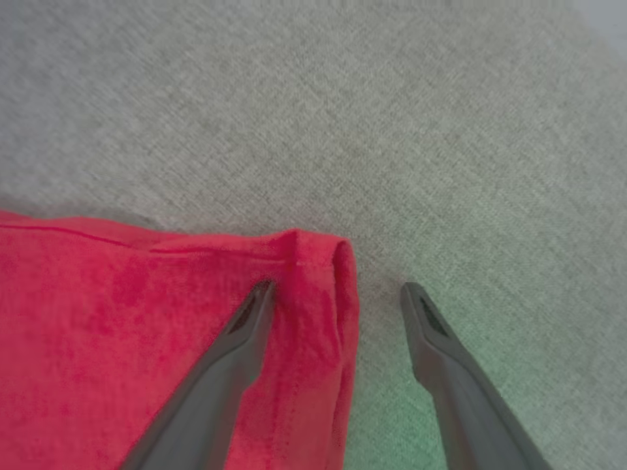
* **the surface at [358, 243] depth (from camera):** 9.8 centimeters
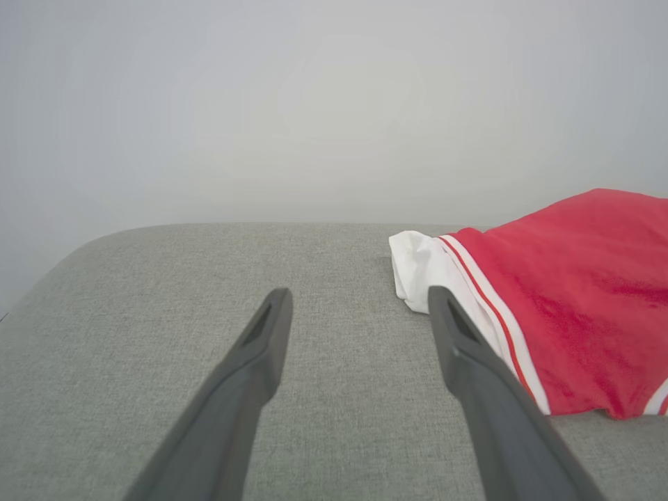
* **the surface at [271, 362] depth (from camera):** 8.3 centimeters
